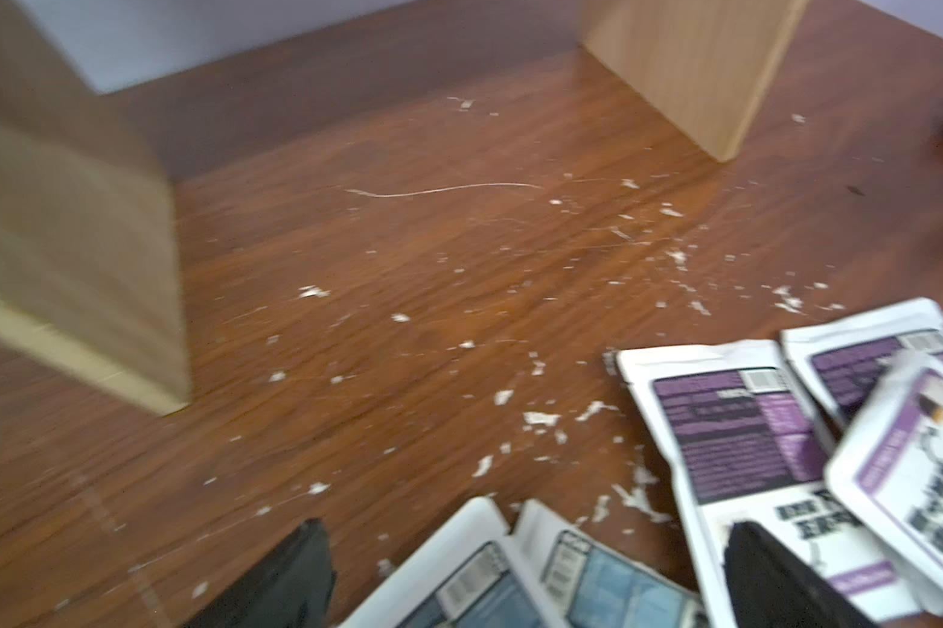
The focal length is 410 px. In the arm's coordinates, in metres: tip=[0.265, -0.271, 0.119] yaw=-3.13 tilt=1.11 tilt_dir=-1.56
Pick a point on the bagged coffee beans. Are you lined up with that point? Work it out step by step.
Bagged coffee beans: pixel (741, 437)
Going straight down, the gripper lands at: (523, 571)
Offset right in the picture: about 0.106 m
Offset up in the picture: about 0.052 m
Picture right, in the arm's axes = (cos(yaw), sin(yaw)) = (cos(-3.13), sin(-3.13)) = (-1.000, -0.012)
Picture up, in the arm's axes = (-sin(yaw), cos(yaw)) = (0.012, -1.000)
Move = offset right * picture right + offset up * picture up = 0.106 * (-1.000, -0.012) + 0.052 * (0.012, -1.000) = (-0.105, -0.053) m
New position = tip + move = (0.265, -0.271) + (-0.105, -0.053) = (0.160, -0.324) m
Distance to move = sqrt((-0.105)^2 + (-0.053)^2) = 0.118 m
Lined up (within 0.02 m)? 0.118 >= 0.02, so no
